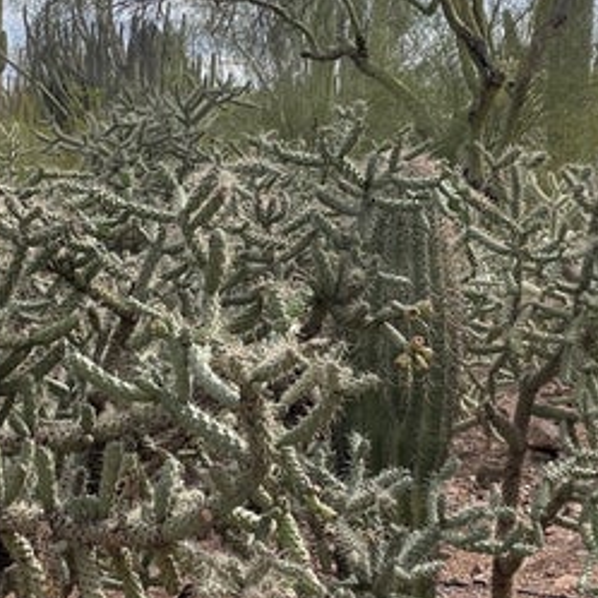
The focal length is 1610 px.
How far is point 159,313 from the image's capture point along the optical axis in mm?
2204

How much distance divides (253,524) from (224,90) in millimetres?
2894

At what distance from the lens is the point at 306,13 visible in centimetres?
1213

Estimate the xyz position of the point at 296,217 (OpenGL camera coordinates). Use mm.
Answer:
(-5, 165, -3260)

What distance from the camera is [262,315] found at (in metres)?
2.88

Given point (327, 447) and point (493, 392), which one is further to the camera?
point (493, 392)

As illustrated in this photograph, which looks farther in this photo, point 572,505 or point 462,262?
point 572,505

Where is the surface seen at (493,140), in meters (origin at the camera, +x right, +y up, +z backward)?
(1.31, 1.07, -10.87)

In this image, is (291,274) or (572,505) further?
(572,505)

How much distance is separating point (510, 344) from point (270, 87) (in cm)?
904

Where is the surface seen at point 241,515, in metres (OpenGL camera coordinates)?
(-0.07, -0.28, -2.09)

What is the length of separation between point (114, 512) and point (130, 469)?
0.35 metres

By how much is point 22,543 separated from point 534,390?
6.25ft

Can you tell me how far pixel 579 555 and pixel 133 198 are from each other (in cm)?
224

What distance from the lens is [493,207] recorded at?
4.00m

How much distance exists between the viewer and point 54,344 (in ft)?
8.86

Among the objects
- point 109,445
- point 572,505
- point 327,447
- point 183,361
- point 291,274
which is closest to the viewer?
point 183,361

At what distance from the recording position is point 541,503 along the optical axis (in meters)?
3.36

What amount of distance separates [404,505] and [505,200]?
3.98 feet

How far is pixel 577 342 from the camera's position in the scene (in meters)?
3.74

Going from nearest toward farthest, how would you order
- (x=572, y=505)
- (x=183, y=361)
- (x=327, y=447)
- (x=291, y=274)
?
(x=183, y=361) → (x=327, y=447) → (x=291, y=274) → (x=572, y=505)

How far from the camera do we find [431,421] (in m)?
3.27

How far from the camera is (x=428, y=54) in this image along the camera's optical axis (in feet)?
41.4
